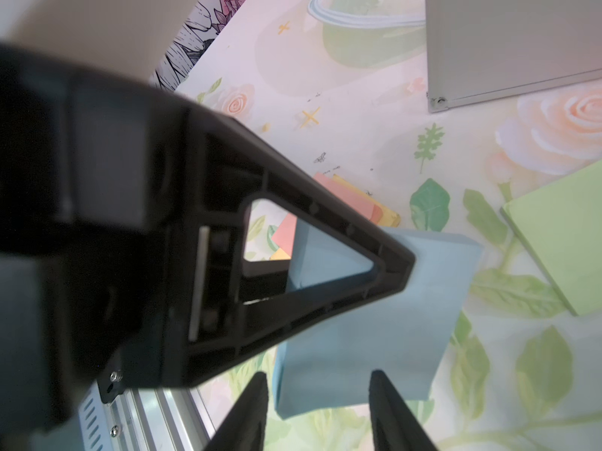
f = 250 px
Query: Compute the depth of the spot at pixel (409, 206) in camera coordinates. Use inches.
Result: 8 inches
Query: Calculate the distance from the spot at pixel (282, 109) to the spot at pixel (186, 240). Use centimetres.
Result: 31 centimetres
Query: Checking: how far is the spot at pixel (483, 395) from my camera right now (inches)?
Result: 6 inches
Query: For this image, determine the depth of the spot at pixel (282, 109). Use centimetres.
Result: 33 centimetres
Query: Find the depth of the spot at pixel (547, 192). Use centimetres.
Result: 17 centimetres
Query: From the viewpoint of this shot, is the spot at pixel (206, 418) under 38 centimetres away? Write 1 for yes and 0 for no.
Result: 1
